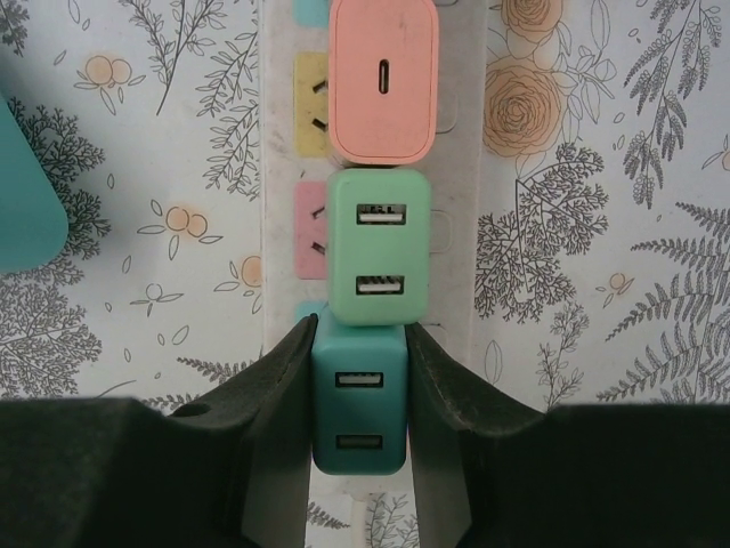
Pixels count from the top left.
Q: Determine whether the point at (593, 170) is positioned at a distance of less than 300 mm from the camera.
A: yes
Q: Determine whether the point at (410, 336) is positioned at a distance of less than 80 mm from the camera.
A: no
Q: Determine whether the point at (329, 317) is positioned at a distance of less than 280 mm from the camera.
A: yes
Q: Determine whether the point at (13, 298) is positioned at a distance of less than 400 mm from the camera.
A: yes
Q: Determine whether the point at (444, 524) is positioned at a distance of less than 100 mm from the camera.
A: yes
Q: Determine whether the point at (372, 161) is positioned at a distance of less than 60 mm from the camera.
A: no
